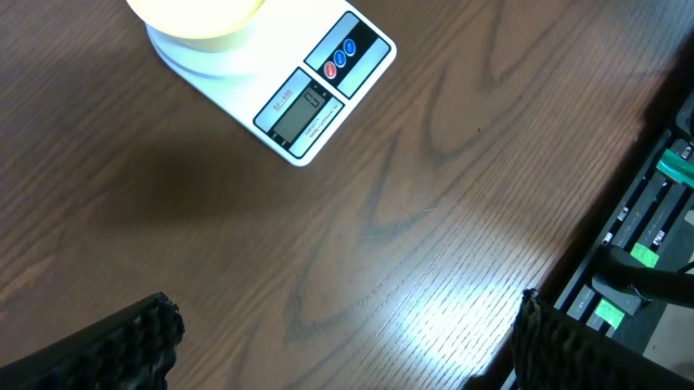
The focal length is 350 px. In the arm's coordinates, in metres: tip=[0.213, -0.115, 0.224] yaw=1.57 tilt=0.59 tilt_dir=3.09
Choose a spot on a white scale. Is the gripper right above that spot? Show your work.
White scale: at (290, 81)
Going straight down, the gripper lands at: (339, 266)
Offset right in the image ≈ -0.047 m
Offset up in the image ≈ 0.166 m
Image right, in the arm's axes = (cos(yaw), sin(yaw)) = (cos(1.57), sin(1.57)) = (0.001, 1.000)
Image up, in the arm's axes = (-sin(yaw), cos(yaw)) = (-1.000, 0.001)
Move = offset right * image right + offset up * image up = -0.047 * (0.001, 1.000) + 0.166 * (-1.000, 0.001) = (-0.166, -0.047) m
New position = tip + move = (0.213, -0.115) + (-0.166, -0.047) = (0.047, -0.162) m
Distance to move = sqrt((-0.166)^2 + (-0.047)^2) = 0.173 m
Lined up (within 0.02 m)? 0.173 >= 0.02, so no
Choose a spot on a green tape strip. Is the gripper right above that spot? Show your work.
Green tape strip: at (608, 312)
Going straight down, the gripper lands at: (339, 266)
Offset right in the image ≈ 0.249 m
Offset up in the image ≈ -0.042 m
Image right, in the arm's axes = (cos(yaw), sin(yaw)) = (cos(1.57), sin(1.57)) = (0.001, 1.000)
Image up, in the arm's axes = (-sin(yaw), cos(yaw)) = (-1.000, 0.001)
Move = offset right * image right + offset up * image up = 0.249 * (0.001, 1.000) + (-0.042) * (-1.000, 0.001) = (0.042, 0.249) m
New position = tip + move = (0.213, -0.115) + (0.042, 0.249) = (0.255, 0.134) m
Distance to move = sqrt(0.042^2 + 0.249^2) = 0.253 m
Lined up (within 0.02 m)? 0.253 >= 0.02, so no
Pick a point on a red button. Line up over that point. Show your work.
Red button: at (331, 69)
Going straight down, the gripper lands at: (339, 266)
Offset right in the image ≈ -0.010 m
Offset up in the image ≈ 0.180 m
Image right, in the arm's axes = (cos(yaw), sin(yaw)) = (cos(1.57), sin(1.57)) = (0.001, 1.000)
Image up, in the arm's axes = (-sin(yaw), cos(yaw)) = (-1.000, 0.001)
Move = offset right * image right + offset up * image up = -0.010 * (0.001, 1.000) + 0.180 * (-1.000, 0.001) = (-0.180, -0.010) m
New position = tip + move = (0.213, -0.115) + (-0.180, -0.010) = (0.033, -0.125) m
Distance to move = sqrt((-0.180)^2 + (-0.010)^2) = 0.180 m
Lined up already (within 0.02 m)? 0.180 >= 0.02, so no
